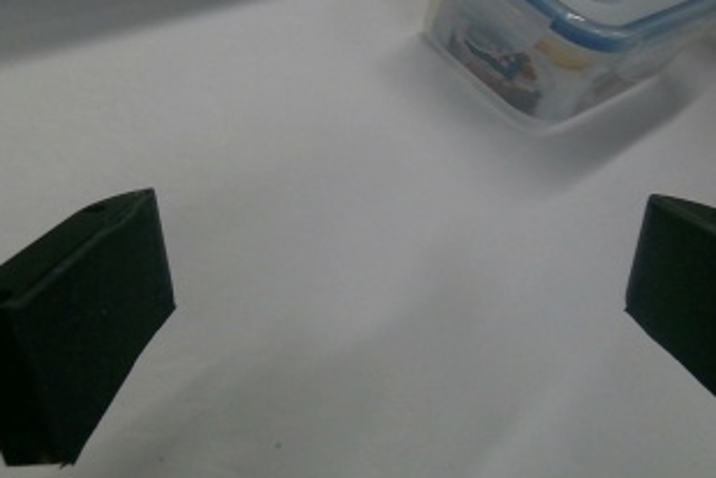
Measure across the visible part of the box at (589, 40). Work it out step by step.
True span: about 11.1 cm
Endpoints: (428, 40), (694, 40)
Span in pixels = 694 - 428 = 266 px
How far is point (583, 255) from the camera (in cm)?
17.2
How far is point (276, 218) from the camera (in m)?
0.157
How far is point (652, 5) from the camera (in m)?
0.187
